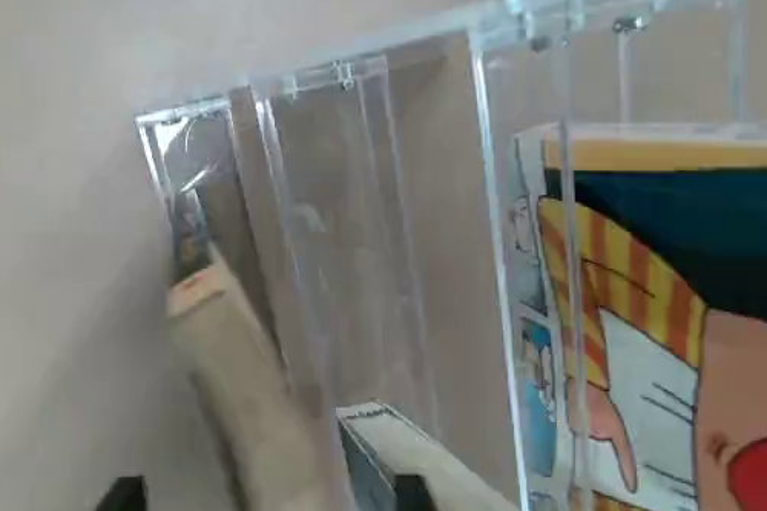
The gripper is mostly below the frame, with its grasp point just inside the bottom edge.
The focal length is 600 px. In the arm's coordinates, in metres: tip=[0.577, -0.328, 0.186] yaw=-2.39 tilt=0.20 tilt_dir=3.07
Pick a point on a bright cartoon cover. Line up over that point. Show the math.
Bright cartoon cover: at (684, 212)
Going straight down, the gripper lands at: (258, 371)
Offset right in the image: about 0.072 m
Offset up in the image: about 0.078 m
Image right, in the arm's axes = (cos(yaw), sin(yaw)) = (cos(-2.39), sin(-2.39)) = (-0.731, -0.683)
Image up, in the arm's axes = (-sin(yaw), cos(yaw)) = (0.683, -0.731)
Move = offset right * image right + offset up * image up = 0.072 * (-0.731, -0.683) + 0.078 * (0.683, -0.731) = (0.001, -0.106) m
Target = tip + move = (0.577, -0.328) + (0.001, -0.106) = (0.578, -0.434) m
Distance to move = sqrt(0.001^2 + (-0.106)^2) = 0.106 m
Lined up before moving (within 0.02 m)? 0.106 >= 0.02, so no
